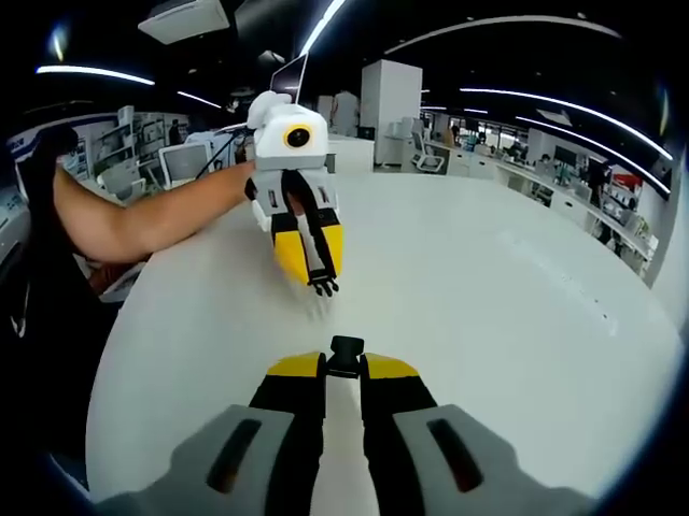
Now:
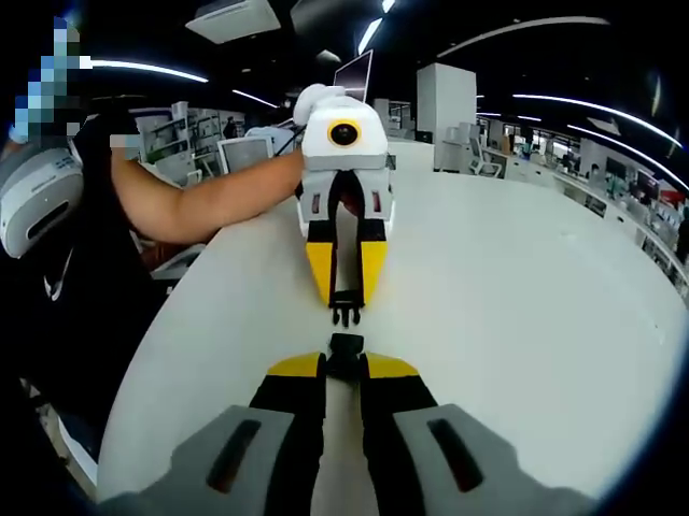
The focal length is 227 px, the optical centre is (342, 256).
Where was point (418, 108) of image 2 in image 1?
[361, 104]
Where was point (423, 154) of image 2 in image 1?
[364, 151]
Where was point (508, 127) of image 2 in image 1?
[454, 120]
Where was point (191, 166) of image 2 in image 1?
[135, 174]
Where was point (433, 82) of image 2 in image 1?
[378, 78]
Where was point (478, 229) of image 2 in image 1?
[397, 236]
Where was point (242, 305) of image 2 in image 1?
[170, 334]
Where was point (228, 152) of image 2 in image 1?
[169, 160]
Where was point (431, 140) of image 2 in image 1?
[373, 135]
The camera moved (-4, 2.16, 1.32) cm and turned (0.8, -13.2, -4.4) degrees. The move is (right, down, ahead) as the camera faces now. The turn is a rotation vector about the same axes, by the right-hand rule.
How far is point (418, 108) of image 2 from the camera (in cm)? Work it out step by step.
Match in image 1: (361, 104)
Lens distortion: too large to triangulate
Estimated depth ≈ 432.6 cm
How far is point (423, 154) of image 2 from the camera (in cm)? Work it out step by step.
Match in image 1: (364, 151)
Lens distortion: too large to triangulate
Estimated depth ≈ 187.6 cm
